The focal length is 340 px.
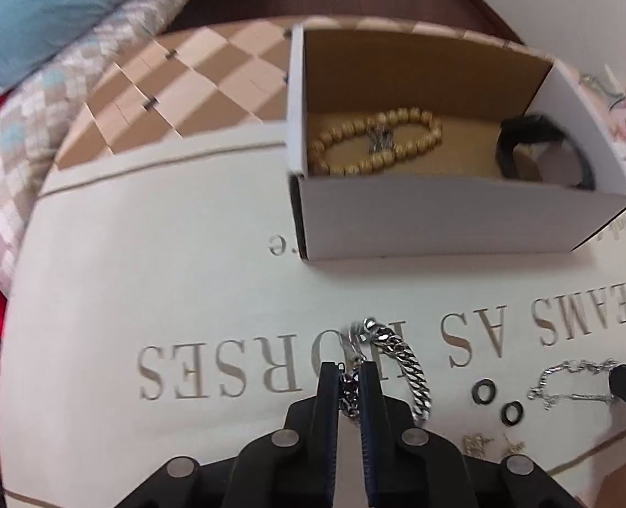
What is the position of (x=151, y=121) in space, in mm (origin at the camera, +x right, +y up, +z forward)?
(-132, 108, 238)

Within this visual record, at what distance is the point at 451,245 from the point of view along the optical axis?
16.8 centimetres

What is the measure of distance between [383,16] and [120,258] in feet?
4.755

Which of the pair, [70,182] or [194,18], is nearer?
[70,182]

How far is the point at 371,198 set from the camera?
0.129 meters

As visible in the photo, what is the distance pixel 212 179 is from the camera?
0.681 ft

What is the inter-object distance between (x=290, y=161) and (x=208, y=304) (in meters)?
0.093

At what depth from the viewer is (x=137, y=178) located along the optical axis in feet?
0.697

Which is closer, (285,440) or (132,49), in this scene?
(285,440)

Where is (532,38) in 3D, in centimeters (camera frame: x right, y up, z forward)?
(80.9, 86.7, 90.7)

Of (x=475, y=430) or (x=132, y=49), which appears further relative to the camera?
(x=132, y=49)

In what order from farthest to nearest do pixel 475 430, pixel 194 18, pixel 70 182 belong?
pixel 194 18 → pixel 70 182 → pixel 475 430

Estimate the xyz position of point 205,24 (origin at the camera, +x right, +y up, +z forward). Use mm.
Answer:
(-480, 984, 1155)

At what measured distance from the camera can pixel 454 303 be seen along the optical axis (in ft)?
0.552

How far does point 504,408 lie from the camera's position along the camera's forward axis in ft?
0.464

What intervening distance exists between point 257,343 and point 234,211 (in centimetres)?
7.9

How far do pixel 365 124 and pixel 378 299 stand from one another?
11.9 cm

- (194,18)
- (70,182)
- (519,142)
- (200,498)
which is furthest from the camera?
(194,18)

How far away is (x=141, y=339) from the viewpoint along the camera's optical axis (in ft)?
0.541

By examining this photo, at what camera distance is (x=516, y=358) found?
0.153m

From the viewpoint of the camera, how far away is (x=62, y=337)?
165mm

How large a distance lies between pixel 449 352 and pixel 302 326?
7.6cm

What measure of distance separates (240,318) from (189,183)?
97 millimetres
